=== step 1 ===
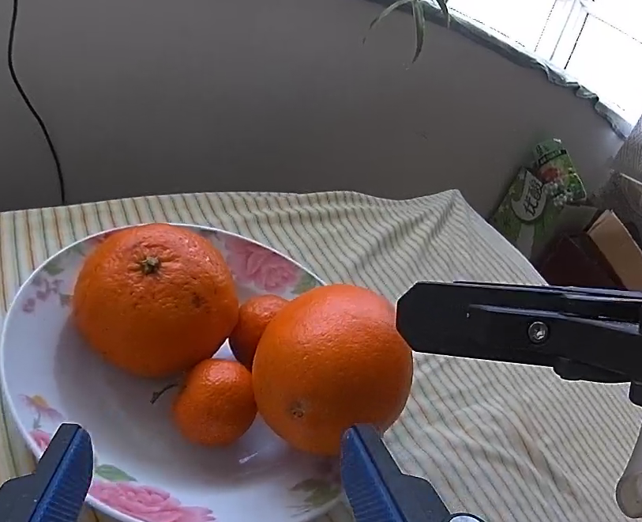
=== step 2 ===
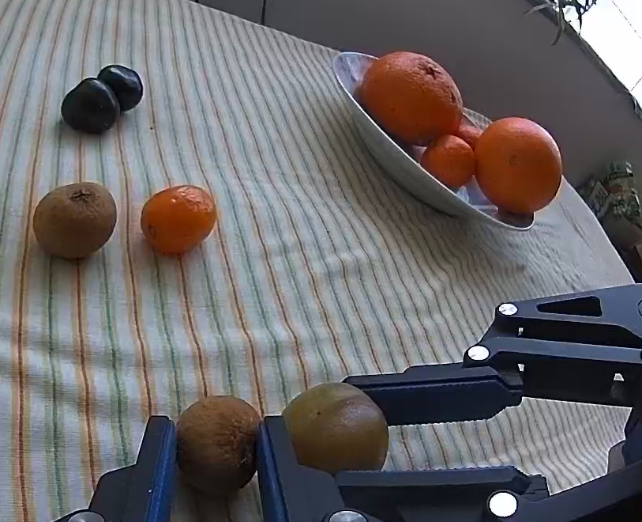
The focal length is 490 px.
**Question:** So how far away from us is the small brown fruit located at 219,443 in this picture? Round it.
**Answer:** 0.11 m

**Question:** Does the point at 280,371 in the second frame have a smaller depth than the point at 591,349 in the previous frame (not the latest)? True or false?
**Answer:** False

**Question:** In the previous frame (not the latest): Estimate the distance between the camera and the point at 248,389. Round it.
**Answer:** 0.19 m

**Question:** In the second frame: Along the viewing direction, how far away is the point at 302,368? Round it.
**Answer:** 0.17 m

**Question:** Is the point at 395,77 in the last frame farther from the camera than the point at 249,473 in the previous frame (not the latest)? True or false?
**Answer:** True

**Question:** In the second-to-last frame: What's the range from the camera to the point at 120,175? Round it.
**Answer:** 0.49 m

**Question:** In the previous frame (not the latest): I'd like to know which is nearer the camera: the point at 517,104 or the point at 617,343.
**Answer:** The point at 617,343

